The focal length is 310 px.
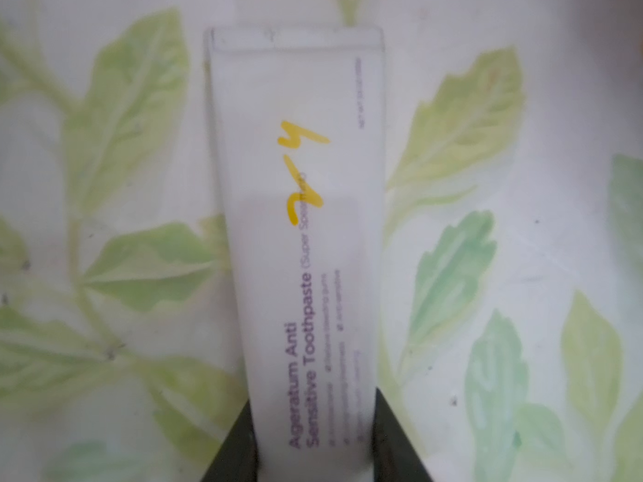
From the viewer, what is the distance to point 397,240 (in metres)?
0.093

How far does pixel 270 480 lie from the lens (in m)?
0.084

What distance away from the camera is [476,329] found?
98mm

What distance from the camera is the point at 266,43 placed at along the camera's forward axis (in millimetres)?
85

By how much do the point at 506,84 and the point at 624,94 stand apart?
0.127 ft

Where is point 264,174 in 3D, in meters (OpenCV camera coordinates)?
(-0.016, -0.017, 0.085)

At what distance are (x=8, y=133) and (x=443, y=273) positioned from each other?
129 millimetres

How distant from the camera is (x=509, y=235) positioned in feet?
0.312

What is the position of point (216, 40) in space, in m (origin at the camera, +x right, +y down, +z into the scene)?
(-0.029, -0.051, 0.083)

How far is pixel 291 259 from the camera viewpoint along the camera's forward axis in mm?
85

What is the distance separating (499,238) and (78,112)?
126 millimetres

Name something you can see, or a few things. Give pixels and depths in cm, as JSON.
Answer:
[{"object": "toothpaste tube", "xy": [297, 204], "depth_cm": 8.5}]

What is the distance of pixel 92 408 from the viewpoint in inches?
3.65

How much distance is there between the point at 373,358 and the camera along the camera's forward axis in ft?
0.297

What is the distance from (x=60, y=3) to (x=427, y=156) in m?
0.108
